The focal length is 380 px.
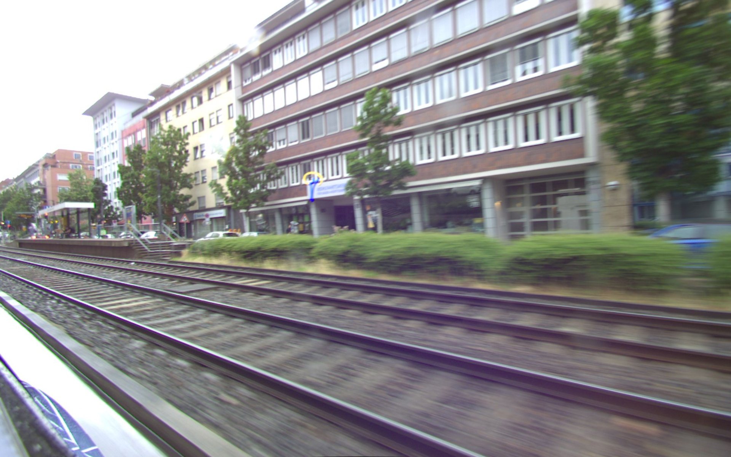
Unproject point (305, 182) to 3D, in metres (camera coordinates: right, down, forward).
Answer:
(-4.05, -3.25, 28.28)

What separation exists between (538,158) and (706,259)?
12564 millimetres

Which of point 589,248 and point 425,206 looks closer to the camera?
point 589,248

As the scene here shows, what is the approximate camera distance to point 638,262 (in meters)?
6.49

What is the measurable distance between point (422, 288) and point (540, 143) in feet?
43.9

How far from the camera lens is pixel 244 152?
28192mm

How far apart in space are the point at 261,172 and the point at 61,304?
21.8 m

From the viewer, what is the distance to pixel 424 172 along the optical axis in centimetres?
2256

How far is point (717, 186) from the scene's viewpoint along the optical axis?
1225 centimetres

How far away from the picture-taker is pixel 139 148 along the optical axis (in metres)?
43.5

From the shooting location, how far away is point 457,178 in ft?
66.8

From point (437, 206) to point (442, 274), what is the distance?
20311 mm

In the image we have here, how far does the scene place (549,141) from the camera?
18042 mm

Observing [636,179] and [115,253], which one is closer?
[636,179]

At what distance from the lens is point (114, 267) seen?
18109mm

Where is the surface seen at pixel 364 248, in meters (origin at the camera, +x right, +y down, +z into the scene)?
(0.12, 0.60, 10.71)

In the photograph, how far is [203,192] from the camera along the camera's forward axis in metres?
40.6

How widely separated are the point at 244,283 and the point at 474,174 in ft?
44.6

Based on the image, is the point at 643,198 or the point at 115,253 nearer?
the point at 643,198

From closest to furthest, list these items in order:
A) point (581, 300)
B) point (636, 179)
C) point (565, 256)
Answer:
point (581, 300) < point (565, 256) < point (636, 179)

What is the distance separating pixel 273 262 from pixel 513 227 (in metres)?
14.8

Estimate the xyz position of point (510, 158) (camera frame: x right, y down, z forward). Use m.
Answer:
(7.66, -3.39, 19.26)

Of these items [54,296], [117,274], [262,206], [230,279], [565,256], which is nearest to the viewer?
[565,256]
